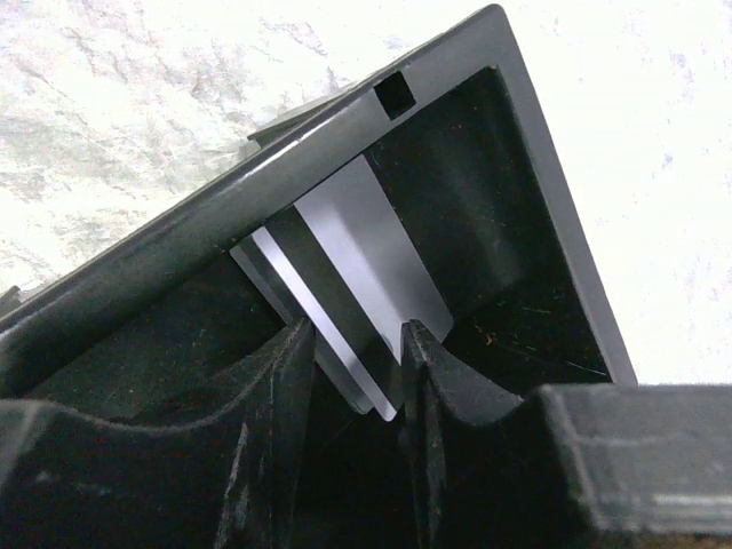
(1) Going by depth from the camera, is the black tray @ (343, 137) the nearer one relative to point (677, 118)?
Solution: Yes.
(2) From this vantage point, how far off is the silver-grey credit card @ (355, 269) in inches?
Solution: 6.3
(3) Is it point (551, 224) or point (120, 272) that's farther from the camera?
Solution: point (551, 224)
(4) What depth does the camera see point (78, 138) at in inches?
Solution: 4.9
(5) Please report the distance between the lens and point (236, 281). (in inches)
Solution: 5.7
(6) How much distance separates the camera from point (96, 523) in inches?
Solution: 1.6
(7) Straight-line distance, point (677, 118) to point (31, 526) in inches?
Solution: 13.1
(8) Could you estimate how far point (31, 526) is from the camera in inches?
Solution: 1.3
